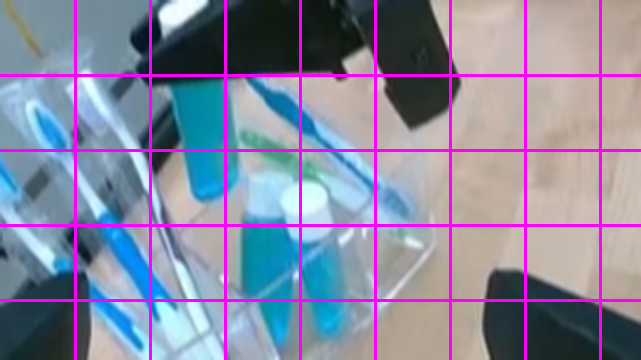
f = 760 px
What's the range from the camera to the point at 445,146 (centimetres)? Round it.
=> roughly 51 centimeters
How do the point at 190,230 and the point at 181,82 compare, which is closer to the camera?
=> the point at 181,82
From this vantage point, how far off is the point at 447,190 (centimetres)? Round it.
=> roughly 48 centimeters
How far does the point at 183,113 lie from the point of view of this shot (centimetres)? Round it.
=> roughly 32 centimeters
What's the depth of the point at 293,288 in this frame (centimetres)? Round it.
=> roughly 38 centimeters
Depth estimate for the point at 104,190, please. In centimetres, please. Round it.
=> roughly 35 centimeters
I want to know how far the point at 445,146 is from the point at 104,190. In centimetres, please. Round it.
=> roughly 24 centimeters
